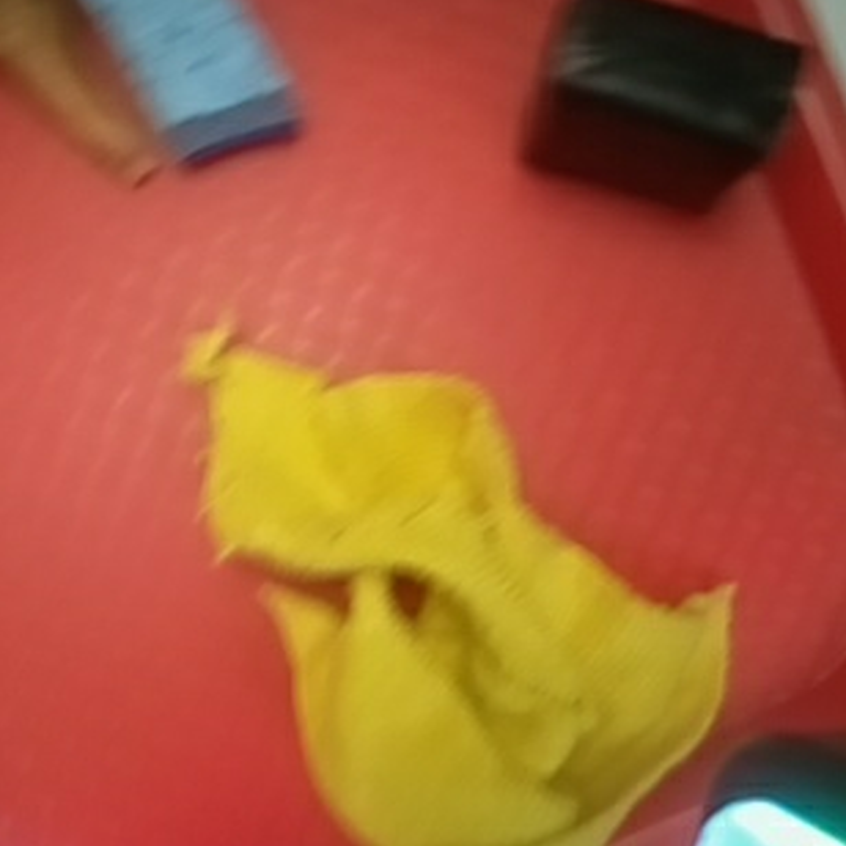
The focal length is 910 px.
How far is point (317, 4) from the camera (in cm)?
20.2
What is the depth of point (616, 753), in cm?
18.9
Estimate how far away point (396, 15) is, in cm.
20.3
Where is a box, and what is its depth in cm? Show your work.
Location: (663, 92)
Opposite edges: (541, 66), (780, 138)
Apparent span = √((780 − 541)² + (138 − 66)²) = 250 px
Physical span ≈ 4.8 cm
Distance = focal length × physical span ÷ apparent span = 910 × 4.8 ÷ 250 = 17.5 cm
